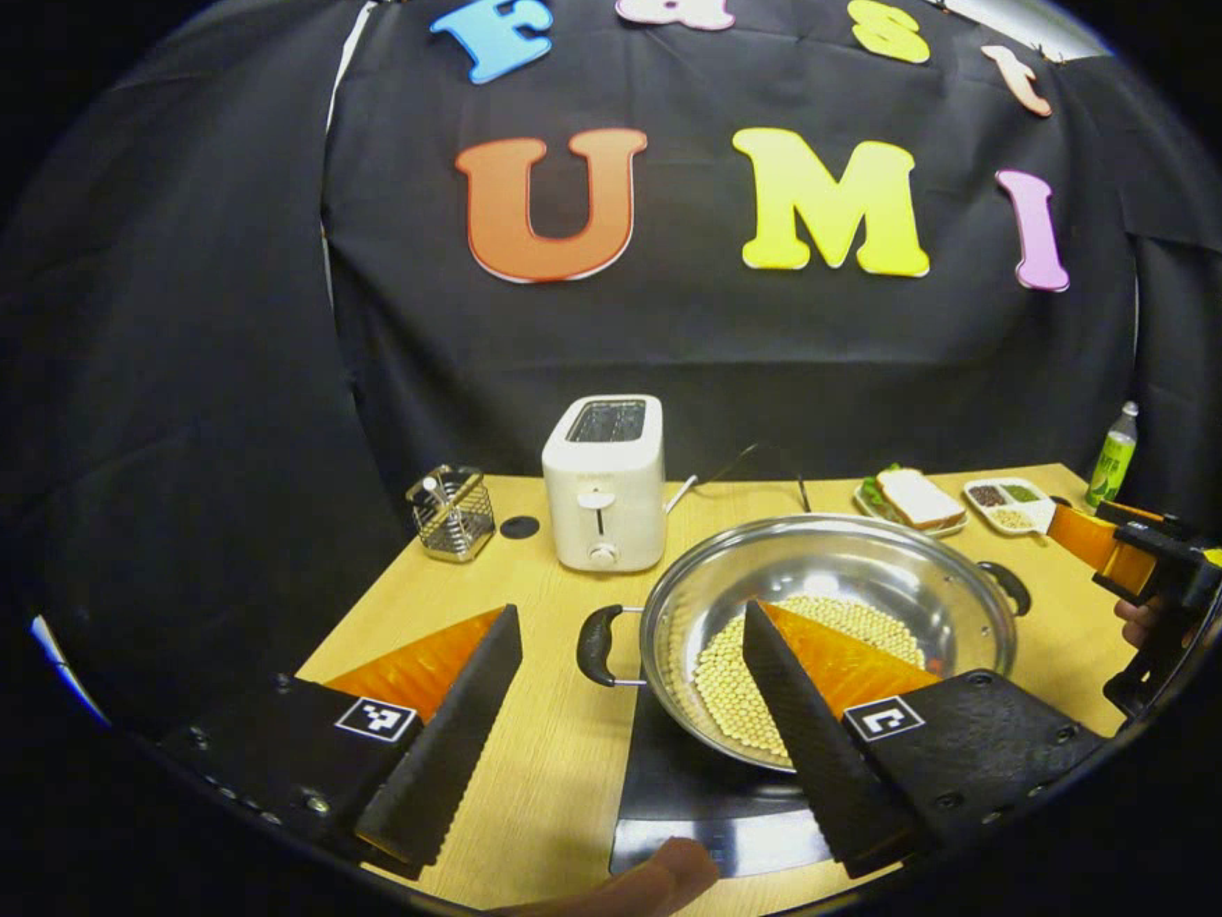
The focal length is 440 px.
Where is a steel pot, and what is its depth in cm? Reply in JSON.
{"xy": [870, 569], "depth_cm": 32.2}
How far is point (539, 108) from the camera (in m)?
0.556
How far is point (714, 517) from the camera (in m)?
0.585
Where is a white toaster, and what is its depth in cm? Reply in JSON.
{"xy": [602, 478], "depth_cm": 41.8}
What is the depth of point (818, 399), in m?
0.706
